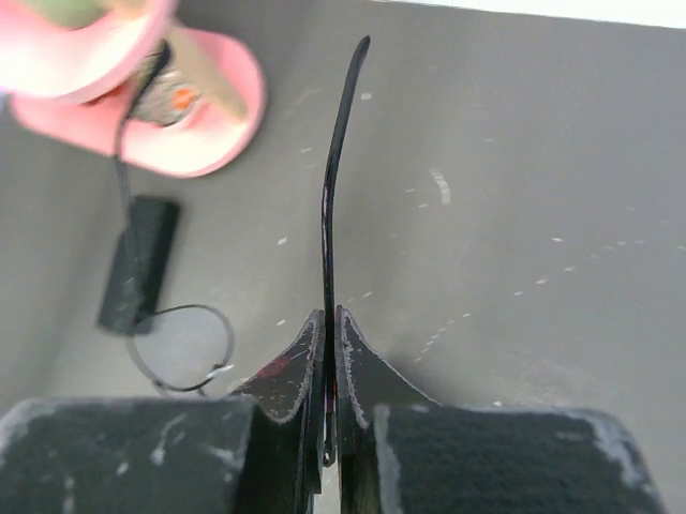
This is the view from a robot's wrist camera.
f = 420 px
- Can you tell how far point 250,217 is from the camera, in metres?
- 0.483 meters.
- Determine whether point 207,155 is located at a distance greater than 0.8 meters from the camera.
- No.
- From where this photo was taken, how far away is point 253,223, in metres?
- 0.481 meters.
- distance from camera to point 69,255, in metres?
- 0.544 meters.
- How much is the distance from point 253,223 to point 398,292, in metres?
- 0.184 meters.
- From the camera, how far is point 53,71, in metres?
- 0.328 meters.
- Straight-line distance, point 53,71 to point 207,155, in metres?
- 0.172 meters.
